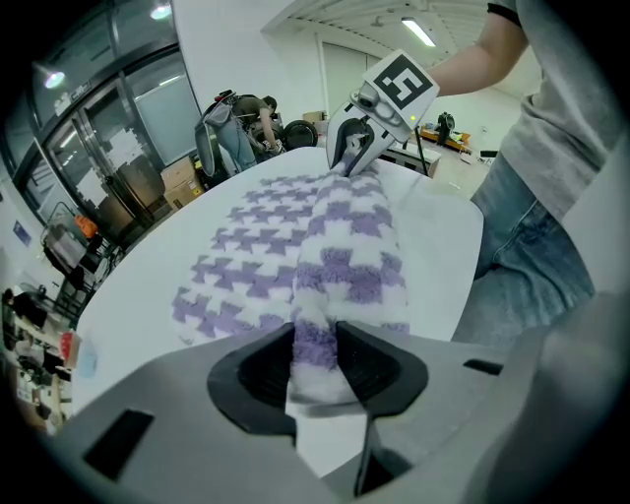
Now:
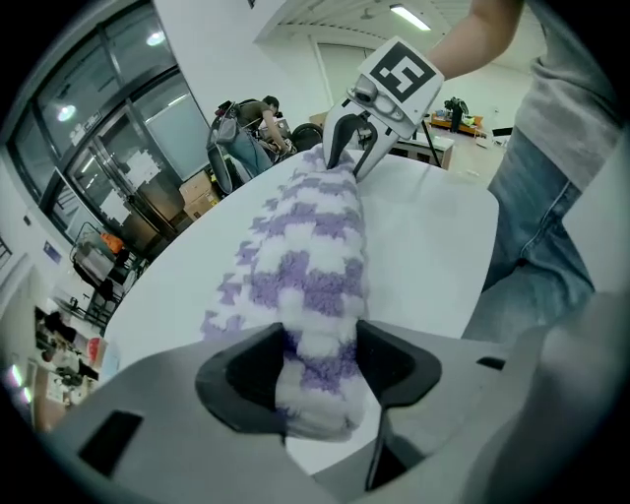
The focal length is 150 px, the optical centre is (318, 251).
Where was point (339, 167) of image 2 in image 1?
moved
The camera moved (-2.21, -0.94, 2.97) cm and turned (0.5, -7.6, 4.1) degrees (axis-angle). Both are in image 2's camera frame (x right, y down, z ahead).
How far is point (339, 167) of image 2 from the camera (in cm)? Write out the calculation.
Match in image 1: it moved, so can't triangulate
Depth ~ 21.9 cm
